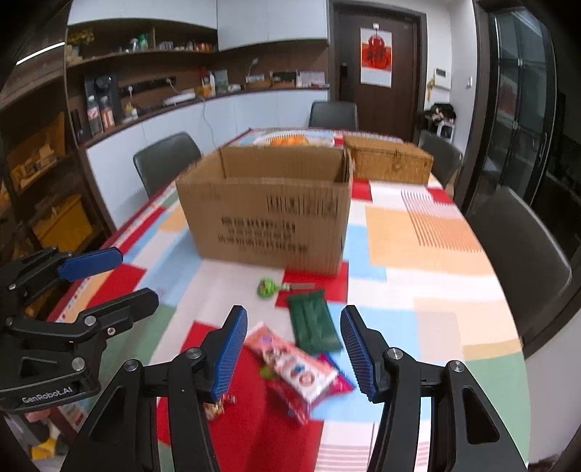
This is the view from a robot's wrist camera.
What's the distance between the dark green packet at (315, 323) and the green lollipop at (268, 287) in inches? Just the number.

3

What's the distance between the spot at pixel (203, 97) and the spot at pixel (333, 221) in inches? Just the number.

70

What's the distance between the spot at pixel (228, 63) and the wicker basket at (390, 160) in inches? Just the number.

90

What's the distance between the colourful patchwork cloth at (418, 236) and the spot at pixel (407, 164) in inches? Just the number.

10

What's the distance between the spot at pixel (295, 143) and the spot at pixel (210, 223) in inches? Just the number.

19

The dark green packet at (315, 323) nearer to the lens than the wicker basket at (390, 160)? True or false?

true

